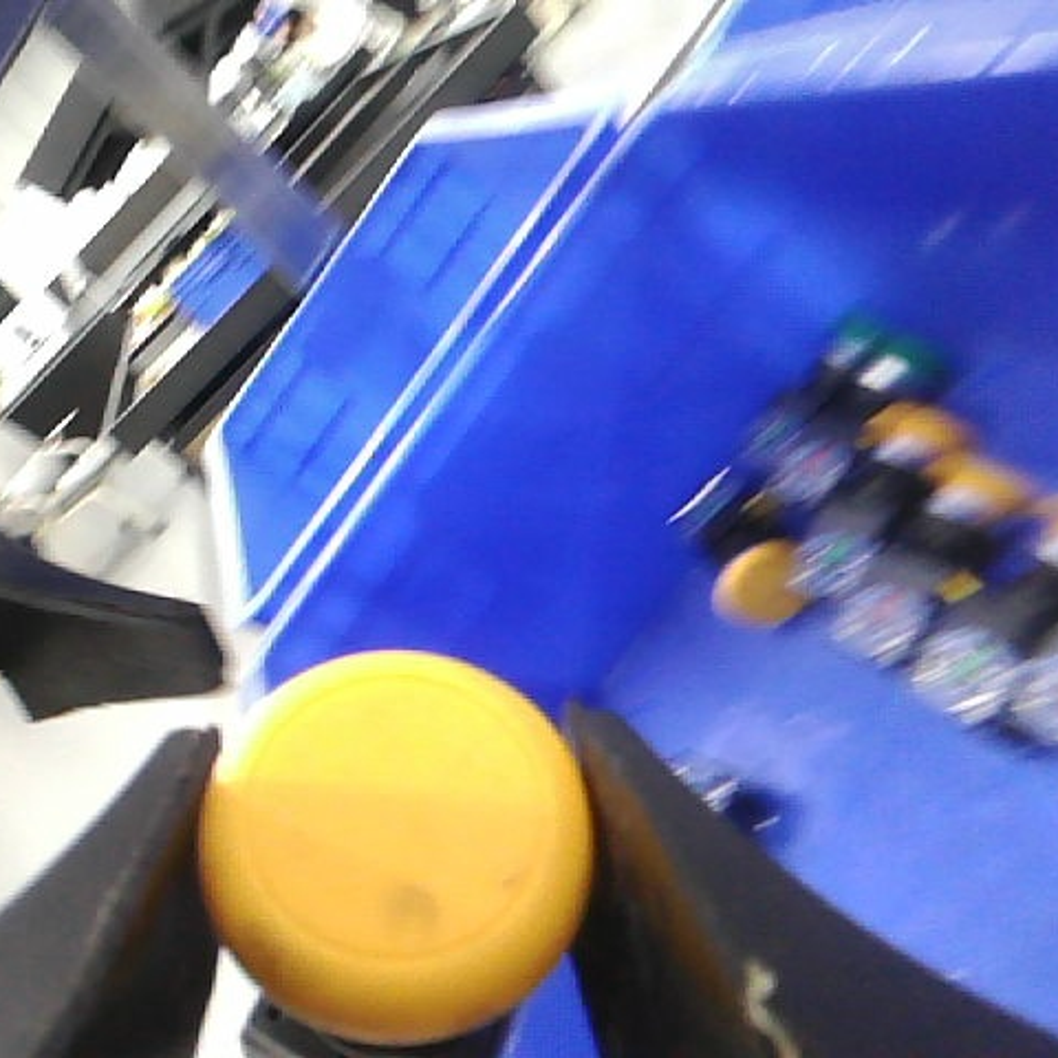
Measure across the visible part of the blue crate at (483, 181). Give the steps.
Actual size ≈ 33.1 cm
Edge pixels: (227, 539), (544, 102)
Apparent size = √((544 − 227)² + (539 − 102)²) = 540 px
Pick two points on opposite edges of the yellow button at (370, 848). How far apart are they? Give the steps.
Actual size ≈ 3.5 cm
Edge pixels: (199, 848), (591, 848)
Apparent size = 591 − 199 = 392 px
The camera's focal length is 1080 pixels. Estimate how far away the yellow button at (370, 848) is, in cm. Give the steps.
Depth = focal length × actual size / apparent size = 1080 × 3.5 / 392 = 9.6 cm
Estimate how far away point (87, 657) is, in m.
0.265
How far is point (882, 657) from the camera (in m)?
0.389
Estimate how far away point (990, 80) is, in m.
0.293
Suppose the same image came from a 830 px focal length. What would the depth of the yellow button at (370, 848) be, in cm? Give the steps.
Depth = focal length × actual size / apparent size = 830 × 3.5 / 392 = 7.4 cm
